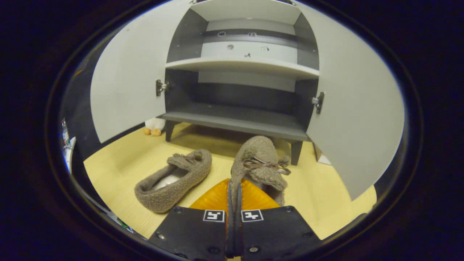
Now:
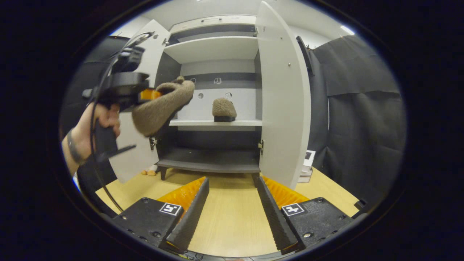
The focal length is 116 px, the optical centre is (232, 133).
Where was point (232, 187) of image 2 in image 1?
hidden
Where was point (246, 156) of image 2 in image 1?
[285, 118]
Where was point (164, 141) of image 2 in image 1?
[177, 89]
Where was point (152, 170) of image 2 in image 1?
[157, 128]
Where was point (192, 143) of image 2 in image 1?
[214, 99]
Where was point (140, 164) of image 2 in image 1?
[138, 113]
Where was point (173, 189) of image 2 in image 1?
[176, 154]
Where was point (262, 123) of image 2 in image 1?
[320, 72]
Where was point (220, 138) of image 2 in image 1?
[251, 95]
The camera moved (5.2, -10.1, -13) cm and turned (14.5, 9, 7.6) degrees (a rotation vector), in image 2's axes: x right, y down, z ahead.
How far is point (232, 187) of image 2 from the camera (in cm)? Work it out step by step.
In image 1: hidden, so can't triangulate
Depth: about 45.9 cm
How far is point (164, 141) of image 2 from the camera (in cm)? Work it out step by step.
In image 1: (177, 89)
Lens distortion: too large to triangulate
Depth: about 51.5 cm
